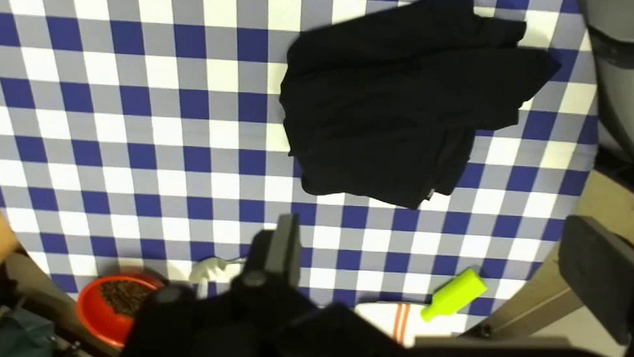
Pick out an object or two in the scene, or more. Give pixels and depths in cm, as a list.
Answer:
- round table (136,73): 67.4 cm
- whole clothing (396,106): 64.4 cm

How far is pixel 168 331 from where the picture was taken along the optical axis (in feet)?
0.318

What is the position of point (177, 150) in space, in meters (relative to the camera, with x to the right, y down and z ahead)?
(-0.212, -0.042, 0.735)

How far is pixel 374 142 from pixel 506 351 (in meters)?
0.582

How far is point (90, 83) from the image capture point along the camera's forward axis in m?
0.685

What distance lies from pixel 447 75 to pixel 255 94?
10.46 inches

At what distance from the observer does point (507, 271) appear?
0.813m

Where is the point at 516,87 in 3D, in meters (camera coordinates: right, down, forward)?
(0.266, -0.121, 0.625)

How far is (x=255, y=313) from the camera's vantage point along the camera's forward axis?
10.5 cm

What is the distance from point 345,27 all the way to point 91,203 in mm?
501

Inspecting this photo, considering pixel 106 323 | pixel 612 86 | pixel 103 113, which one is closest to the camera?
pixel 612 86

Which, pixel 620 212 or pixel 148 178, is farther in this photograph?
pixel 620 212

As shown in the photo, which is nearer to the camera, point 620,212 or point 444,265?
point 444,265

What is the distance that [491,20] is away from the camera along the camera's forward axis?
0.600 m

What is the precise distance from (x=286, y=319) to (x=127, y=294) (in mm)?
866

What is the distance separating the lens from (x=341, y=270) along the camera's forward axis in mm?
827

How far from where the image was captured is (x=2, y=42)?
660mm

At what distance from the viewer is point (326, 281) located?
0.842 metres
